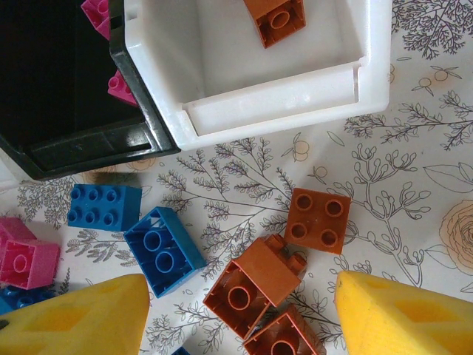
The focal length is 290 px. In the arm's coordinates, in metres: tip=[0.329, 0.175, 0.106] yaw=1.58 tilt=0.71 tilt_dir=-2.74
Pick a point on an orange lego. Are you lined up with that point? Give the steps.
Orange lego: at (259, 279)
Where the gripper would land if it went straight down: (278, 268)
Error right in the picture ≈ -0.010 m
Error up in the picture ≈ -0.005 m
Picture right, in the arm's axes = (cos(yaw), sin(yaw)) = (cos(1.58), sin(1.58)) = (-0.009, 1.000)
Picture up, in the arm's axes = (-sin(yaw), cos(yaw)) = (-1.000, -0.009)
Move = error right · picture right + error up · picture up = -0.010 · (-0.009, 1.000) + (-0.005) · (-1.000, -0.009) = (0.005, -0.010) m
Goal = tip + move = (0.329, 0.175) + (0.005, -0.010) = (0.334, 0.165) m
Length of the move = √(0.005² + (-0.010)²) = 0.011 m
Lined up (within 0.02 m)? 0.011 < 0.02, so yes
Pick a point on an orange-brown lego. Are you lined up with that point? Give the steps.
Orange-brown lego: at (318, 218)
Where the gripper would land if it went straight down: (278, 268)
Error right in the picture ≈ 0.021 m
Error up in the picture ≈ 0.026 m
Picture right, in the arm's axes = (cos(yaw), sin(yaw)) = (cos(1.58), sin(1.58)) = (-0.009, 1.000)
Picture up, in the arm's axes = (-sin(yaw), cos(yaw)) = (-1.000, -0.009)
Move = error right · picture right + error up · picture up = 0.021 · (-0.009, 1.000) + 0.026 · (-1.000, -0.009) = (-0.026, 0.021) m
Goal = tip + move = (0.329, 0.175) + (-0.026, 0.021) = (0.303, 0.196) m
Length of the move = √((-0.026)² + 0.021²) = 0.033 m
Lined up (within 0.02 m)? 0.033 ≥ 0.02, so no
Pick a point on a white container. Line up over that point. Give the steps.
White container: at (193, 66)
Where the gripper would land if it went straight down: (278, 268)
Error right in the picture ≈ -0.052 m
Error up in the picture ≈ 0.130 m
Picture right, in the arm's axes = (cos(yaw), sin(yaw)) = (cos(1.58), sin(1.58)) = (-0.009, 1.000)
Picture up, in the arm's axes = (-sin(yaw), cos(yaw)) = (-1.000, -0.009)
Move = error right · picture right + error up · picture up = -0.052 · (-0.009, 1.000) + 0.130 · (-1.000, -0.009) = (-0.130, -0.053) m
Goal = tip + move = (0.329, 0.175) + (-0.130, -0.053) = (0.199, 0.122) m
Length of the move = √((-0.130)² + (-0.053)²) = 0.140 m
Already lined up (within 0.02 m)? 0.140 ≥ 0.02, so no
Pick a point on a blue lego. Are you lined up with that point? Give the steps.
Blue lego: at (107, 207)
Where the gripper would land if it went straight down: (278, 268)
Error right in the picture ≈ -0.121 m
Error up in the picture ≈ 0.039 m
Picture right, in the arm's axes = (cos(yaw), sin(yaw)) = (cos(1.58), sin(1.58)) = (-0.009, 1.000)
Picture up, in the arm's axes = (-sin(yaw), cos(yaw)) = (-1.000, -0.009)
Move = error right · picture right + error up · picture up = -0.121 · (-0.009, 1.000) + 0.039 · (-1.000, -0.009) = (-0.038, -0.121) m
Goal = tip + move = (0.329, 0.175) + (-0.038, -0.121) = (0.291, 0.054) m
Length of the move = √((-0.038)² + (-0.121)²) = 0.127 m
Lined up (within 0.02 m)? 0.127 ≥ 0.02, so no
